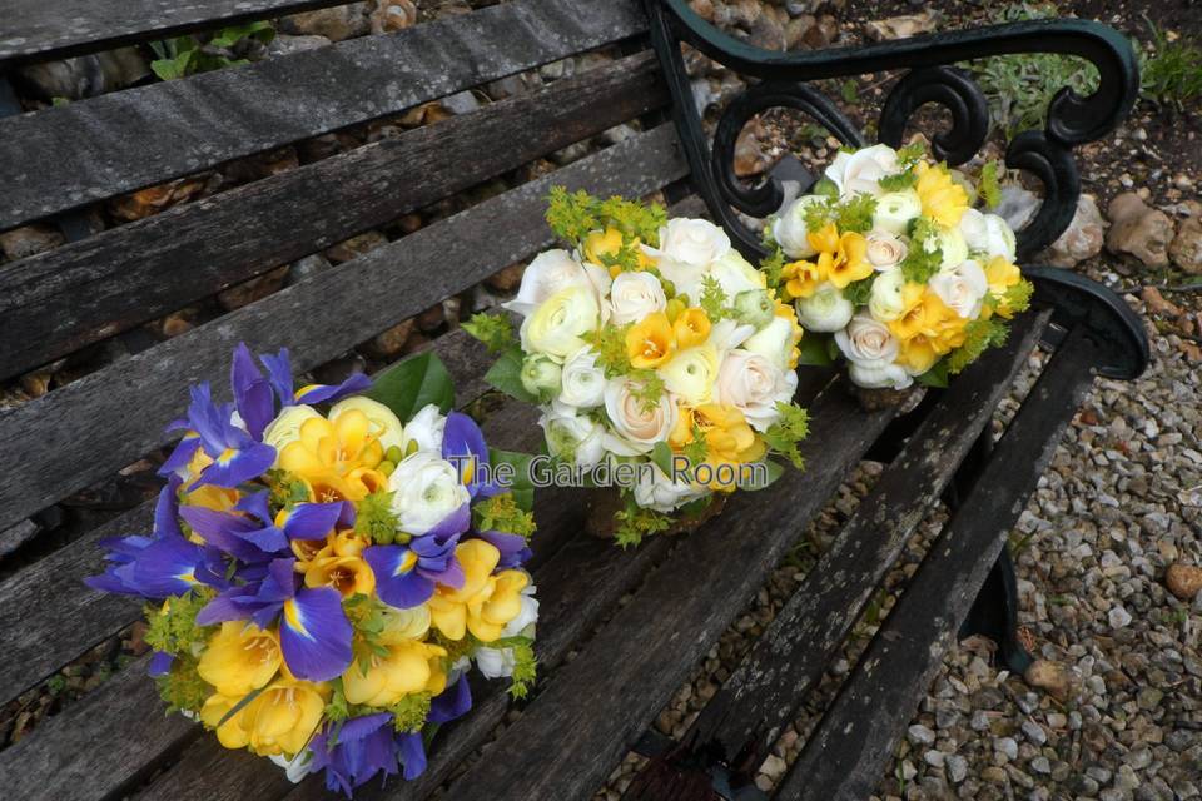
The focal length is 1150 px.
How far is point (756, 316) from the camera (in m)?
0.792
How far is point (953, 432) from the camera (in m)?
1.047
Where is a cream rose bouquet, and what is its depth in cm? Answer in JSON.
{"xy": [651, 359], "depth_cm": 75.3}
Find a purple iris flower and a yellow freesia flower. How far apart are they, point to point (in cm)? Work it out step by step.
Purple iris flower: pixel (296, 618), depth ≈ 63.8 cm
Yellow freesia flower: pixel (478, 595), depth ≈ 68.1 cm
Gap in the image plane ≈ 9.7 cm
Depth gap = 68.1 − 63.8 = 4.3 cm
Straight-line distance = √(gap in the image plane² + depth gap²) = √(9.7² + 4.3²) = 10.6 cm
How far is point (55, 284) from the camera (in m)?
0.800
